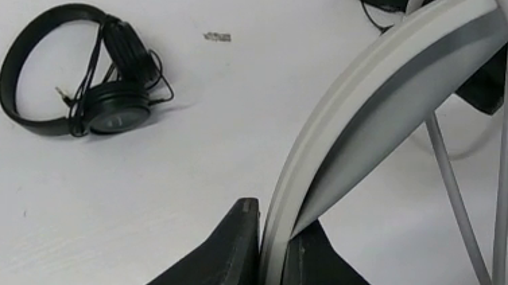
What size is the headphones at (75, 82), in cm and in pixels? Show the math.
Physical size: about 14.5 cm
Endpoints: (26, 128), (134, 30)
Size in the image = sqrt((134 - 26)^2 + (128 - 30)^2) = 146 px
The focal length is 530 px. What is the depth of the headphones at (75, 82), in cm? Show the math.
Depth = focal length * physical size / size in the image = 530 * 14.5 / 146 = 52.6 cm
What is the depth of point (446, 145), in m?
0.584
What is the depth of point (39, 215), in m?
0.533
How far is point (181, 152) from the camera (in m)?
0.562
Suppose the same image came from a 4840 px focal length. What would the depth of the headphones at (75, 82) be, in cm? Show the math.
Depth = focal length * physical size / size in the image = 4840 * 14.5 / 146 = 480.7 cm
